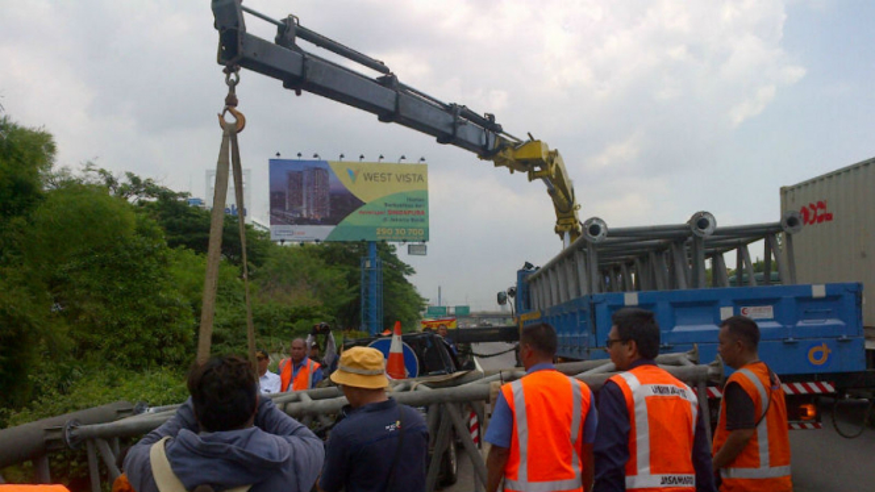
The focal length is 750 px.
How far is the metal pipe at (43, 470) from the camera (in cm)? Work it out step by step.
Edge pixels: (41, 455), (45, 483)
Real size ≈ 15.9 cm
Size in the image = √((45 − 41)² + (483 − 455)²) = 28 px
Depth = focal length × real size ÷ size in the image = 750 × 15.9 ÷ 28 = 425.9 cm
